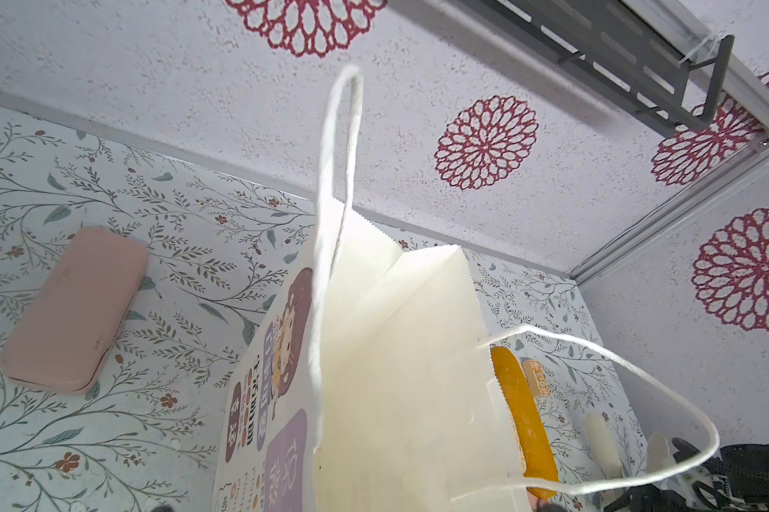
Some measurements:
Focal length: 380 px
How long is the small pink case in actual size?
close to 164 mm
The small pink case is how far from the camera?
I'd estimate 341 mm.
